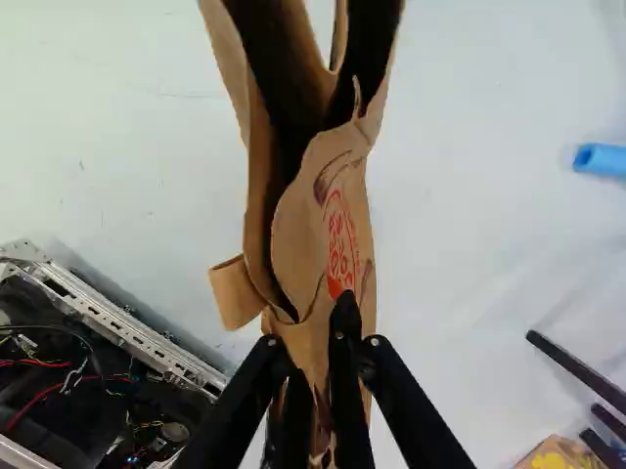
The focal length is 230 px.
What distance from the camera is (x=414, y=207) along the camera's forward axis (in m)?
0.493

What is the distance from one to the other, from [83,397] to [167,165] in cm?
44.3

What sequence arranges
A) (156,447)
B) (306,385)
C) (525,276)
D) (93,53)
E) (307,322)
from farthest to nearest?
(525,276) > (156,447) > (93,53) > (307,322) > (306,385)

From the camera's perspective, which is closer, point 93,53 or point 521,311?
point 93,53

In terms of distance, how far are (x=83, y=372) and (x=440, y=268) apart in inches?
29.08

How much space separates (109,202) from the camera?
1.541 ft

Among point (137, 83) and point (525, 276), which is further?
point (525, 276)

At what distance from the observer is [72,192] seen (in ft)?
1.512

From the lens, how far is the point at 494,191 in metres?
0.488

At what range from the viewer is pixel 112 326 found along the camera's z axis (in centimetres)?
46.0

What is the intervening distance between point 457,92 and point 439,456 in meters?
0.545

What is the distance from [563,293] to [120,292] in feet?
3.500

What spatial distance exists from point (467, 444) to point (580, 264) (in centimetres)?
63.8

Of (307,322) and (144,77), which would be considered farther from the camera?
(144,77)

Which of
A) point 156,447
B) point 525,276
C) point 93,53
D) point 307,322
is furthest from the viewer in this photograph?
point 525,276

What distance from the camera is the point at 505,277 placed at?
1.805ft

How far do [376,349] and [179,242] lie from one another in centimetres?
51.1

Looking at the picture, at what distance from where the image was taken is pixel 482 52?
16.18 inches

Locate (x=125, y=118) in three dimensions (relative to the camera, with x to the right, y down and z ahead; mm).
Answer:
(-371, -236, 427)

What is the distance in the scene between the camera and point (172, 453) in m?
0.481

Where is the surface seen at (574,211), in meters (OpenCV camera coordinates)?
(0.562, -0.074, 0.506)

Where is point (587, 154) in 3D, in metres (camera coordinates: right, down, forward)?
(0.533, -0.181, 0.451)

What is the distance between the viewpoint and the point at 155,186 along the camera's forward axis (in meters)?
0.464
